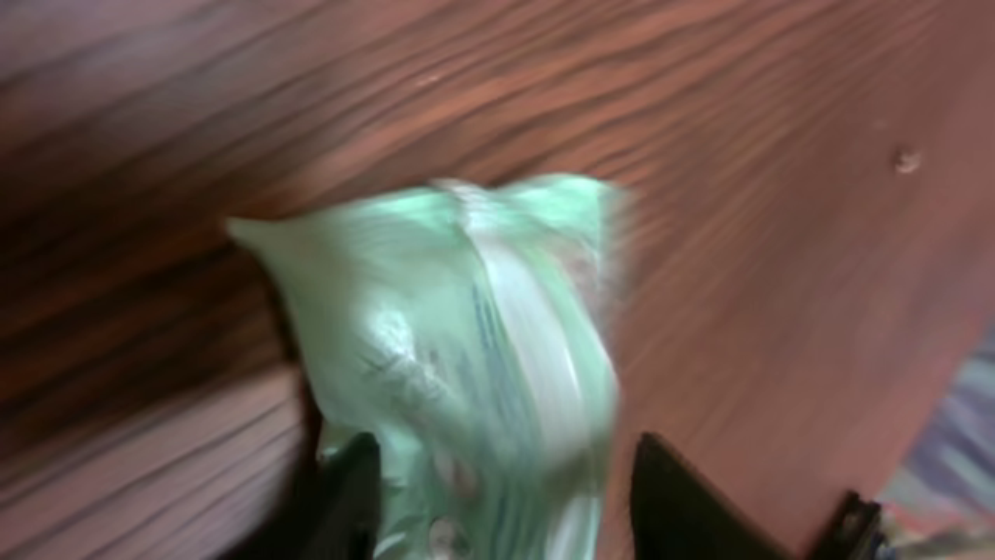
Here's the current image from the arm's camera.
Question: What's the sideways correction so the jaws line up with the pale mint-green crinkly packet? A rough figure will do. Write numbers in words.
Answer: Left one centimetre.

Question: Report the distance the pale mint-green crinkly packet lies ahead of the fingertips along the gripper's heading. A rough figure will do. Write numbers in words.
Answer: Three centimetres.

